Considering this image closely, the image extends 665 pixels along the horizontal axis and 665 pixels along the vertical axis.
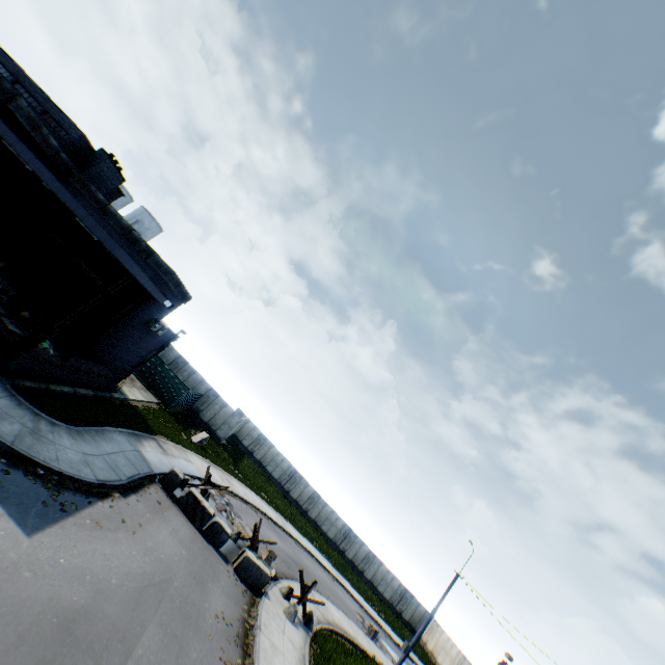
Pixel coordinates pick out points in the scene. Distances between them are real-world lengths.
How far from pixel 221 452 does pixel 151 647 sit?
25.5 metres

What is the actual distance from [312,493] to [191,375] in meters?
24.2

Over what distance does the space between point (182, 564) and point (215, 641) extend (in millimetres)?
2855

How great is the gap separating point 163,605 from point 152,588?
23.0 inches

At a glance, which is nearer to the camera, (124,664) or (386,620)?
(124,664)

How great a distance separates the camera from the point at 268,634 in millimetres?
13086

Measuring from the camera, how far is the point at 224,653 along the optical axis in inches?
411

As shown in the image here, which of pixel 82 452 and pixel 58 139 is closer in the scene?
pixel 82 452

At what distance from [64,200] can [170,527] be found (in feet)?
43.2

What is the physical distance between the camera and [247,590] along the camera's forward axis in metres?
15.0

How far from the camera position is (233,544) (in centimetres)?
1778

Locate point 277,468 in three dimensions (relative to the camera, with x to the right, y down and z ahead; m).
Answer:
(-7.61, 18.91, 46.38)

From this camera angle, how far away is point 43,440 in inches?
427

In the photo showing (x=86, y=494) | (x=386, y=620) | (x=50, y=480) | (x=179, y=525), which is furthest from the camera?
(x=386, y=620)

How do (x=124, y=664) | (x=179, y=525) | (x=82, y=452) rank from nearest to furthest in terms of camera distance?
(x=124, y=664), (x=82, y=452), (x=179, y=525)

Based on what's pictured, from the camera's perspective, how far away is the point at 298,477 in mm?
46562

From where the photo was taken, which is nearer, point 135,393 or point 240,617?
point 240,617

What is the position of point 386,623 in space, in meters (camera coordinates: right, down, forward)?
(5.52, 30.05, 34.28)

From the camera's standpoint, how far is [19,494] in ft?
28.3

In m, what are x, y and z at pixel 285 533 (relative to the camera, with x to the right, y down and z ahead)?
(-4.21, 17.92, 29.64)

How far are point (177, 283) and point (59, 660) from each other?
588 inches

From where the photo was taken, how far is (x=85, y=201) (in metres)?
17.2

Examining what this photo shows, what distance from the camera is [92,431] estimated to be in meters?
14.1
